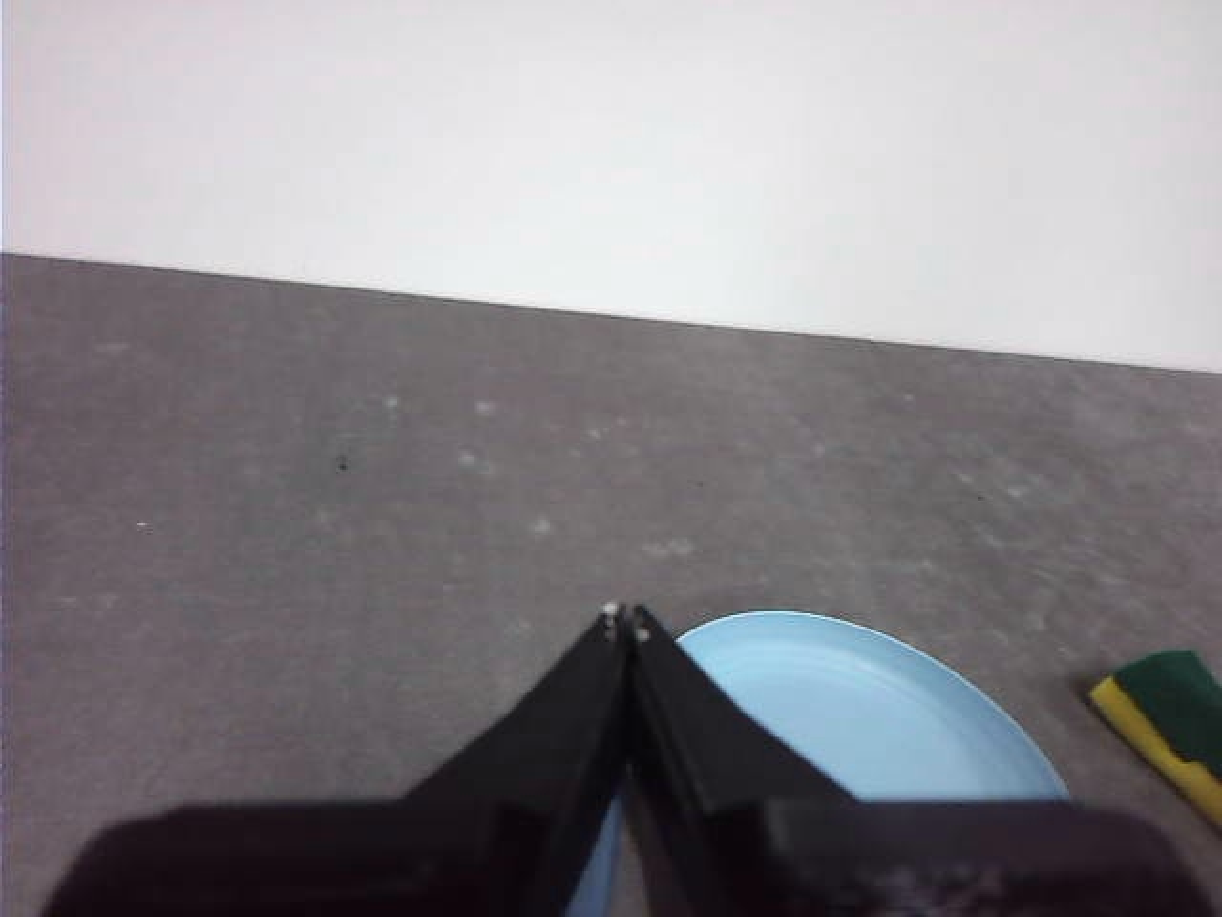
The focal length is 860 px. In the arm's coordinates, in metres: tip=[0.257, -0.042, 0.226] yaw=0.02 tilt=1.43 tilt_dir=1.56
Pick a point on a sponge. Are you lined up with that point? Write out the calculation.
Sponge: pixel (1169, 717)
Where the gripper would land if it went straight down: below the image
Error right in the image ≈ 0.313 m
Error up in the image ≈ 0.219 m
Image right, in the arm's axes = (cos(yaw), sin(yaw)) = (cos(0.02), sin(0.02)) = (1.000, 0.020)
Image up, in the arm's axes = (-sin(yaw), cos(yaw)) = (-0.020, 1.000)
Move = error right × image right + error up × image up = 0.313 × (1.000, 0.020) + 0.219 × (-0.020, 1.000) = (0.309, 0.225) m
Goal = tip + move = (0.257, -0.042) + (0.309, 0.225) = (0.566, 0.183) m
Length of the move = √(0.309² + 0.225²) = 0.382 m
Lined up (within 0.02 m)? 0.382 ≥ 0.02, so no
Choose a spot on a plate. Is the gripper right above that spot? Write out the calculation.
Plate: pixel (860, 713)
Where the gripper would land if it went straight down: below the image
Error right in the image ≈ 0.157 m
Error up in the image ≈ 0.215 m
Image right, in the arm's axes = (cos(yaw), sin(yaw)) = (cos(0.02), sin(0.02)) = (1.000, 0.020)
Image up, in the arm's axes = (-sin(yaw), cos(yaw)) = (-0.020, 1.000)
Move = error right × image right + error up × image up = 0.157 × (1.000, 0.020) + 0.215 × (-0.020, 1.000) = (0.153, 0.218) m
Goal = tip + move = (0.257, -0.042) + (0.153, 0.218) = (0.410, 0.176) m
Length of the move = √(0.153² + 0.218²) = 0.266 m
Lined up (within 0.02 m)? 0.266 ≥ 0.02, so no
